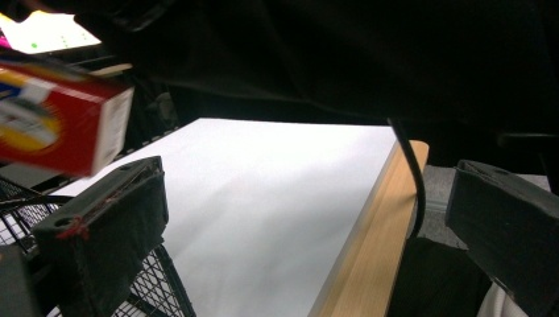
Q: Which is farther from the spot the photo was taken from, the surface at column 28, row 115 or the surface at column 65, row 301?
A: surface at column 28, row 115
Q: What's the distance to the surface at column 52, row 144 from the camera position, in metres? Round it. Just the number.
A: 0.16
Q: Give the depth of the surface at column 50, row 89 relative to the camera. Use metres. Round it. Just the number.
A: 0.15
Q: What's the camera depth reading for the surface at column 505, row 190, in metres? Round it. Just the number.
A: 0.07
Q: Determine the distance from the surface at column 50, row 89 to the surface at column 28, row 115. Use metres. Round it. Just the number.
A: 0.02
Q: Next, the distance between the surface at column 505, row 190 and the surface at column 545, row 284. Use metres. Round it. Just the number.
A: 0.02
